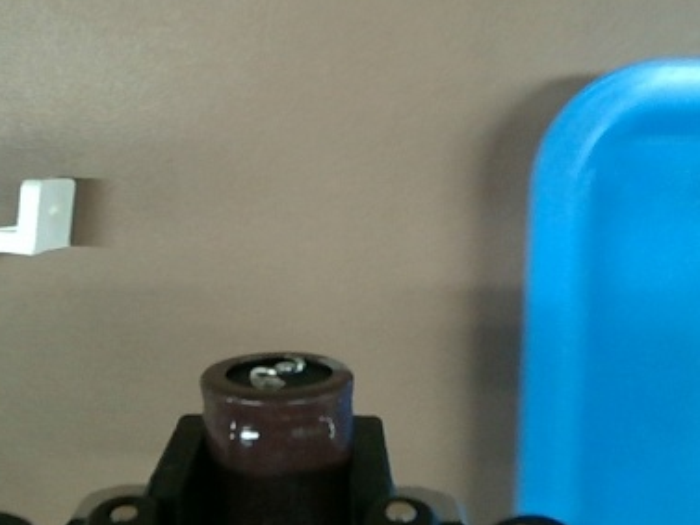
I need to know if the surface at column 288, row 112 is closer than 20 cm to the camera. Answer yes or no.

No.

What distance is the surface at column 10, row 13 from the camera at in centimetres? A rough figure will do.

The depth is 24 cm.

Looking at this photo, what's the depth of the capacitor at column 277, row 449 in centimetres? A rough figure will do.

I'd say 13 cm.

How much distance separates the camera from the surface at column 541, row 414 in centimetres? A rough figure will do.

Roughly 23 cm from the viewpoint.

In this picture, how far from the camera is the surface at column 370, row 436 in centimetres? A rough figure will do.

About 15 cm.

